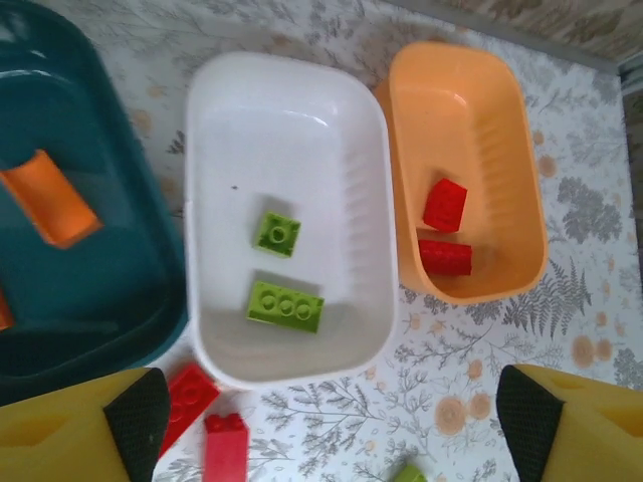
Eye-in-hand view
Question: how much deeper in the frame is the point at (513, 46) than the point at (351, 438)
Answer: By about 0.146 metres.

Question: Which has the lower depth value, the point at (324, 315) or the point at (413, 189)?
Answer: The point at (324, 315) sits closer.

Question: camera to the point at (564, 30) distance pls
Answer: About 0.543 metres.

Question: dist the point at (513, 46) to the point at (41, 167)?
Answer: Somewhere around 0.541 metres.

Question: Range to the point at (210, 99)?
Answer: Maybe 0.308 metres.

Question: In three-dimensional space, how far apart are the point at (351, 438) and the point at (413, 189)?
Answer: That's roughly 0.251 metres.

